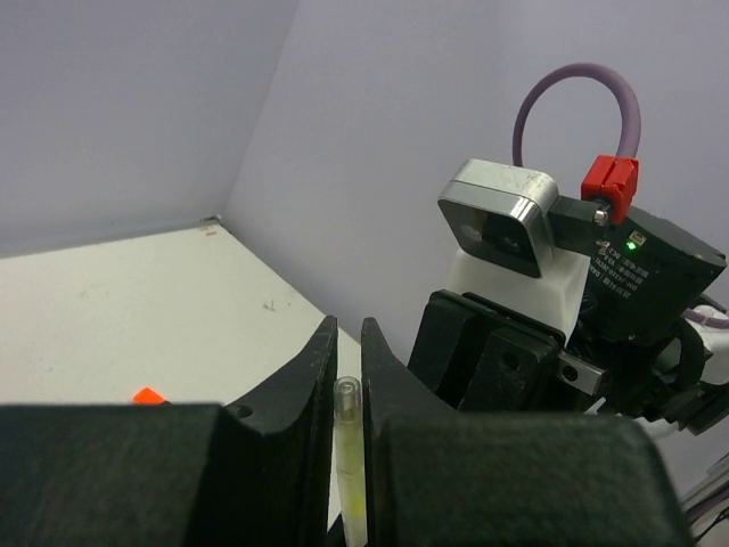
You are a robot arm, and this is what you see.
<question>What depth would a depth sensor at the camera report for the spot at pixel (590, 95) (millimeters)?</question>
<answer>That's 648 mm.</answer>
<question>Depth to the spot at pixel (508, 207), please. Answer in millimeters.</question>
<answer>The depth is 155 mm.</answer>
<question>distance from camera to the spot at pixel (433, 64) (millimeters)?</question>
<answer>Its depth is about 749 mm.</answer>
<question>Tell me the distance between the camera and the spot at pixel (484, 272). Answer in millimeters.</question>
<answer>Estimated at 190 mm.</answer>
<question>hey which is further back, the spot at pixel (96, 114) or the spot at pixel (277, 171)</question>
<answer>That would be the spot at pixel (277, 171).</answer>
<question>Give me the depth of the spot at pixel (428, 460). Answer in millimeters.</question>
<answer>Roughly 32 mm.</answer>
